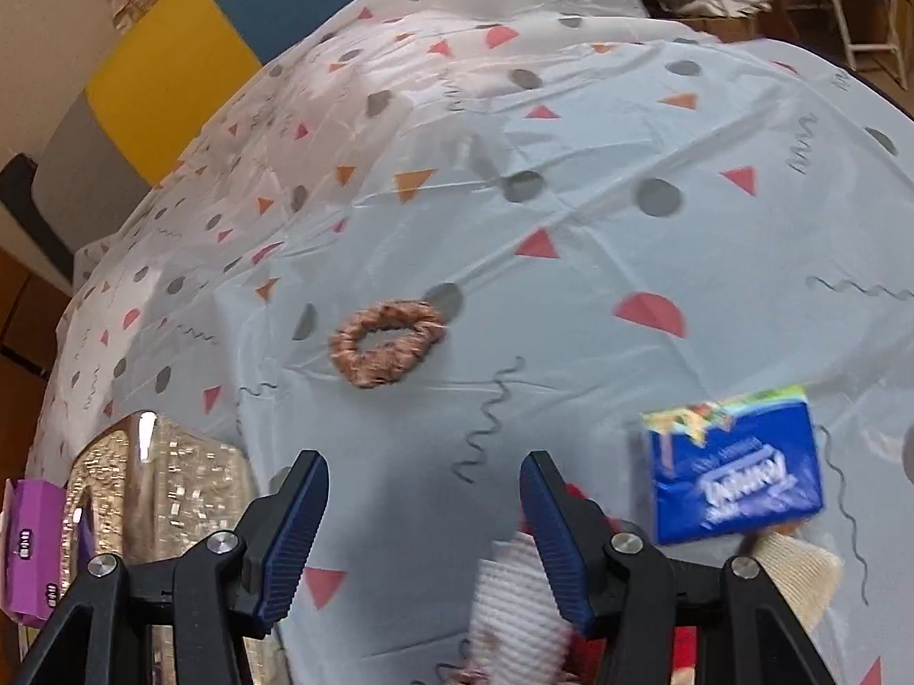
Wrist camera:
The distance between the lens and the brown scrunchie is 26.1 centimetres.
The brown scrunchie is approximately 6.9 centimetres in width.
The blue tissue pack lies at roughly 12.2 centimetres from the camera.
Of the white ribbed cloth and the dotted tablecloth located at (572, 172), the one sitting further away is the dotted tablecloth.
